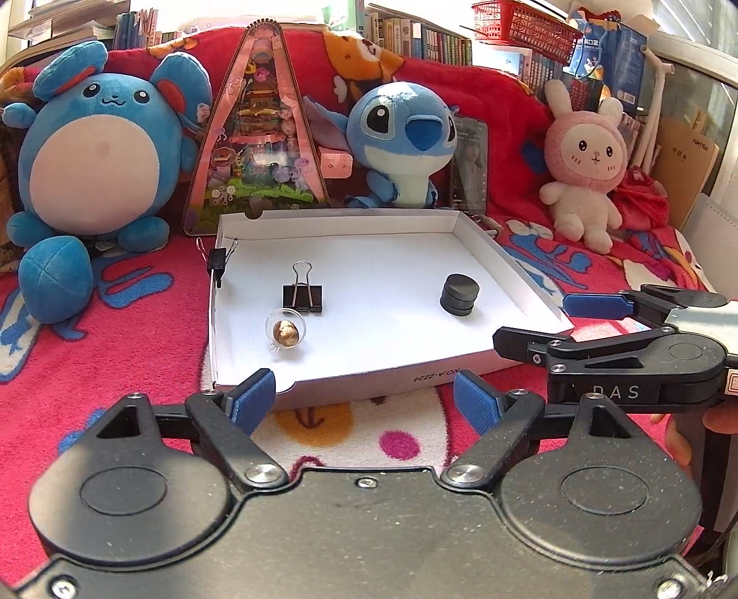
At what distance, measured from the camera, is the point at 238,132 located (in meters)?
0.328

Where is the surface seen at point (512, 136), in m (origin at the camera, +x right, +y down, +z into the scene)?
(0.251, -0.266, 0.517)

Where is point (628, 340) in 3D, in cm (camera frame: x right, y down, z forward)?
(12.3, 2.4, 12.6)

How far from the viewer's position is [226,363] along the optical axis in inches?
8.78

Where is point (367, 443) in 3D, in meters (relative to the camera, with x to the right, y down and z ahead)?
(0.000, 0.096, 0.201)

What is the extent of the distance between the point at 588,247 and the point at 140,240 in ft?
2.181

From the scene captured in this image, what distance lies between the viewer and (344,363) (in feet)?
0.822

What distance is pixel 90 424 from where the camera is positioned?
0.159m

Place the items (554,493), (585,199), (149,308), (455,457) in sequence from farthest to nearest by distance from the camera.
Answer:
(585,199) → (149,308) → (455,457) → (554,493)

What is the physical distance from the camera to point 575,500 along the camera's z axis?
0.045 meters

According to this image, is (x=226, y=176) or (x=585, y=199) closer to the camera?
(x=226, y=176)

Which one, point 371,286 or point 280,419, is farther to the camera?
point 371,286

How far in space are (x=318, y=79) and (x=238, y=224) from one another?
230 mm

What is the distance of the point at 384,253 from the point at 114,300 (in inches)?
11.19

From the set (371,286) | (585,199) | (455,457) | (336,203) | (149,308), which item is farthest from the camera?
(585,199)

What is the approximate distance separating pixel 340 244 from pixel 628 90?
74.6cm

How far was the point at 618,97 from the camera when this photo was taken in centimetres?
51.4

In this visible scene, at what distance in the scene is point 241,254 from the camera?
0.335 m

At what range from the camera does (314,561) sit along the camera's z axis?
3.8cm

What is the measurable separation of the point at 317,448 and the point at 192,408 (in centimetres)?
12.8

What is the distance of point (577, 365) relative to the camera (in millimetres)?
118

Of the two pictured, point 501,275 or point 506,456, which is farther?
point 501,275

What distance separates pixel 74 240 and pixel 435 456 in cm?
34.1
